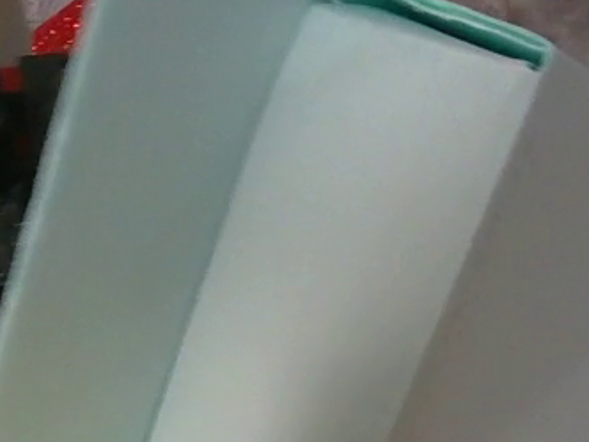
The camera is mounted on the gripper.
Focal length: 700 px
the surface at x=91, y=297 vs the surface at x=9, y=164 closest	the surface at x=91, y=297
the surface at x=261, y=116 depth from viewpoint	0.10 m
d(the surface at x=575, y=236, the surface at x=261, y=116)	0.05 m
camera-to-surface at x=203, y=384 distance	0.11 m
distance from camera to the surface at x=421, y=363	0.09 m
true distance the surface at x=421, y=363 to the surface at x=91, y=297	0.05 m
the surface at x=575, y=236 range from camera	0.10 m
